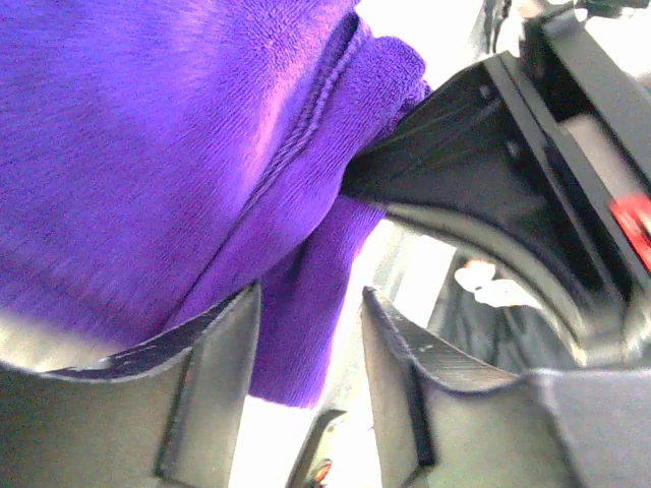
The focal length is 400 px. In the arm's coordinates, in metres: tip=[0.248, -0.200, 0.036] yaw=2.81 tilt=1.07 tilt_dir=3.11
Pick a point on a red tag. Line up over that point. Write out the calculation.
Red tag: pixel (632, 210)
Going straight down, the gripper lands at: (271, 278)
Offset right in the image ≈ 0.011 m
Offset up in the image ≈ 0.055 m
Image right, in the arm's axes = (cos(yaw), sin(yaw)) = (cos(2.81), sin(2.81)) = (-0.946, 0.326)
Image up, in the arm's axes = (-sin(yaw), cos(yaw)) = (-0.326, -0.946)
Move = offset right × image right + offset up × image up = 0.011 × (-0.946, 0.326) + 0.055 × (-0.326, -0.946) = (-0.028, -0.048) m
New position = tip + move = (0.248, -0.200) + (-0.028, -0.048) = (0.220, -0.248) m
Distance to move = √((-0.028)² + (-0.048)²) = 0.056 m
Lined up before the move (within 0.02 m)? 0.056 ≥ 0.02, so no
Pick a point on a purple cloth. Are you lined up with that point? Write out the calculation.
Purple cloth: pixel (181, 134)
Going straight down, the gripper lands at: (271, 278)
Offset right in the image ≈ -0.020 m
Offset up in the image ≈ 0.062 m
Image right, in the arm's axes = (cos(yaw), sin(yaw)) = (cos(2.81), sin(2.81)) = (-0.946, 0.326)
Image up, in the arm's axes = (-sin(yaw), cos(yaw)) = (-0.326, -0.946)
Move = offset right × image right + offset up × image up = -0.020 × (-0.946, 0.326) + 0.062 × (-0.326, -0.946) = (-0.001, -0.065) m
New position = tip + move = (0.248, -0.200) + (-0.001, -0.065) = (0.247, -0.265) m
Distance to move = √((-0.001)² + (-0.065)²) = 0.065 m
Lined up (within 0.02 m)? 0.065 ≥ 0.02, so no
